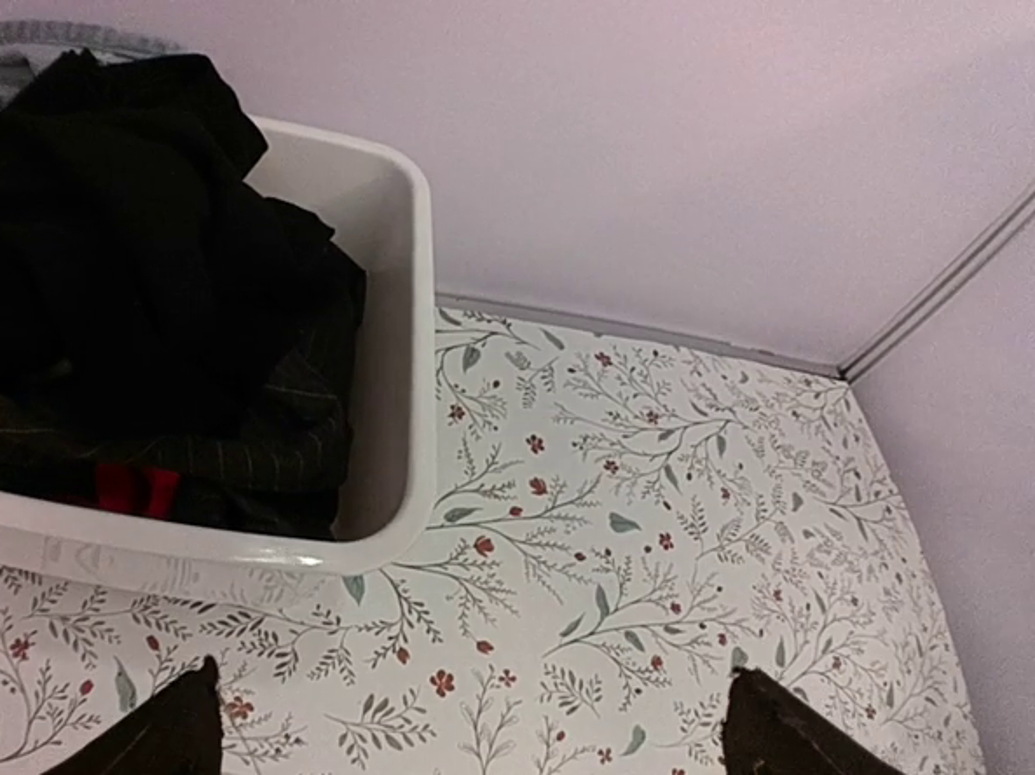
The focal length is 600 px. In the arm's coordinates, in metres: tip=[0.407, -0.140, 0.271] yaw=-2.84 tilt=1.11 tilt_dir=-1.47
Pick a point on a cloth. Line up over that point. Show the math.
Cloth: at (9, 60)
Going straight down, the gripper lands at: (298, 754)
Error right in the image ≈ -0.268 m
Error up in the image ≈ 0.292 m
Image right, in the arm's axes = (cos(yaw), sin(yaw)) = (cos(-2.84), sin(-2.84)) = (-0.955, -0.297)
Image up, in the arm's axes = (-sin(yaw), cos(yaw)) = (0.297, -0.955)
Move = error right × image right + error up × image up = -0.268 × (-0.955, -0.297) + 0.292 × (0.297, -0.955) = (0.343, -0.199) m
Goal = tip + move = (0.407, -0.140) + (0.343, -0.199) = (0.750, -0.339) m
Length of the move = √(0.343² + (-0.199)²) = 0.397 m
Already lined up (within 0.02 m)? 0.397 ≥ 0.02, so no
